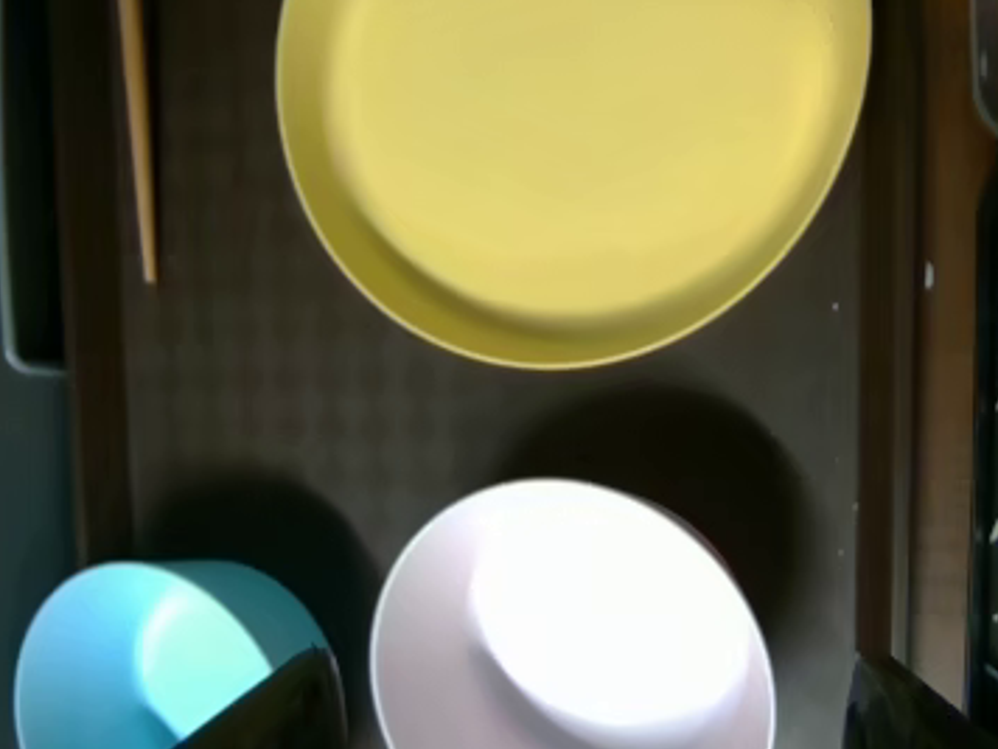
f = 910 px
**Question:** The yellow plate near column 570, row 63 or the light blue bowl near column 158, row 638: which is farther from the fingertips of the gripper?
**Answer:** The light blue bowl.

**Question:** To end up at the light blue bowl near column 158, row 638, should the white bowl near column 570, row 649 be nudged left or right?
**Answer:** Left.

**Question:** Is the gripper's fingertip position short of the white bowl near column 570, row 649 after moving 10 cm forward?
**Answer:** Yes.

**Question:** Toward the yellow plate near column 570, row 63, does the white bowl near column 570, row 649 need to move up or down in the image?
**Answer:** Up.

